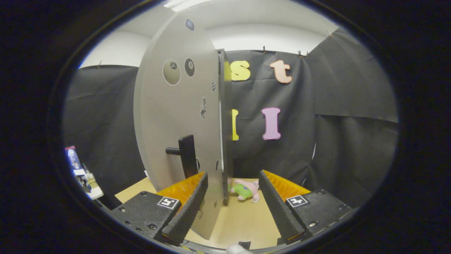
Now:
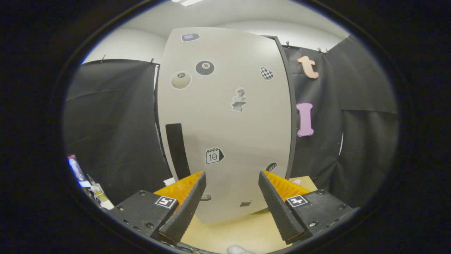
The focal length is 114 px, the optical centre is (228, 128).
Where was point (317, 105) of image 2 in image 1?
[286, 109]
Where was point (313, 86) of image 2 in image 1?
[284, 91]
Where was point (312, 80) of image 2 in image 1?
[283, 84]
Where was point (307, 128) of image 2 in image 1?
[273, 132]
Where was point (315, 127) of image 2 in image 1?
[283, 131]
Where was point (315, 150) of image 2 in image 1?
[283, 154]
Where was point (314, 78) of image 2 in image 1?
[286, 82]
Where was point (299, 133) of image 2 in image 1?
[264, 136]
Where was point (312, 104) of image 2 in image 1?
[279, 109]
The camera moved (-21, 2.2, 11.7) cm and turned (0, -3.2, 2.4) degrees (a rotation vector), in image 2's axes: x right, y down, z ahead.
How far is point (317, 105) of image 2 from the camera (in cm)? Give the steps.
In image 1: (286, 109)
Lens distortion: too large to triangulate
Depth by eye ≈ 69.9 cm
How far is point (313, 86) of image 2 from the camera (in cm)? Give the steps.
In image 1: (284, 91)
Lens distortion: too large to triangulate
Depth by eye ≈ 67.6 cm
